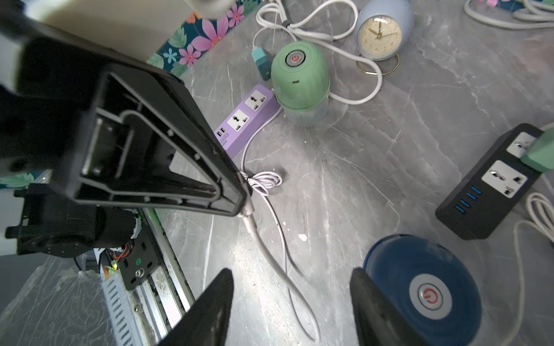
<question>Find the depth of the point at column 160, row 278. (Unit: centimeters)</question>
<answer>34 centimeters</answer>
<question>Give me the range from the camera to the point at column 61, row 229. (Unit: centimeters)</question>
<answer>26 centimeters</answer>
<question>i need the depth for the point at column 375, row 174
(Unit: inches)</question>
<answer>12 inches</answer>
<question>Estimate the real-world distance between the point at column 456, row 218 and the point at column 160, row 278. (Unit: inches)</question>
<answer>18 inches</answer>
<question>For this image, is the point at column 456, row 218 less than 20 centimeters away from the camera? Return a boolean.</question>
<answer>false</answer>
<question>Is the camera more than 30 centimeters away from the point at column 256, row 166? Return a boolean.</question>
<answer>true</answer>
